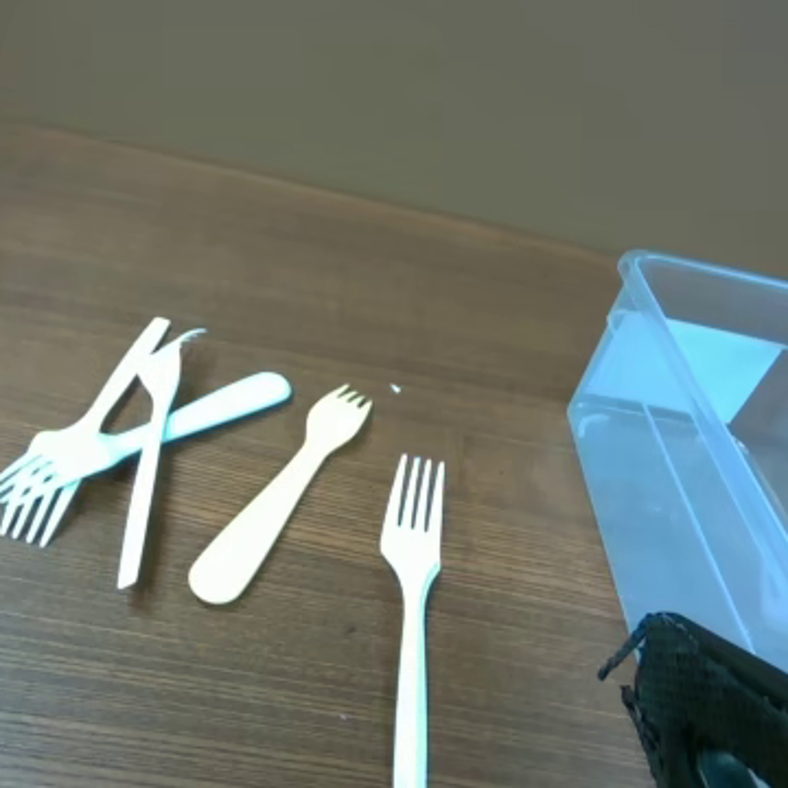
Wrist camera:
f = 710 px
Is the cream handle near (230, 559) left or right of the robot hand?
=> Left
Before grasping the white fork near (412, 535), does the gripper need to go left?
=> Nope
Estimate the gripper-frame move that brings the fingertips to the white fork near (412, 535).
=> 4.9 centimetres right / 12.3 centimetres down / 18.7 centimetres forward
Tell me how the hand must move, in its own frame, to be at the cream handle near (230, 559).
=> 2.9 centimetres left / 11.4 centimetres down / 15.9 centimetres forward
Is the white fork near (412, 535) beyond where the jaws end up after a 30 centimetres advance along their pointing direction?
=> Nope
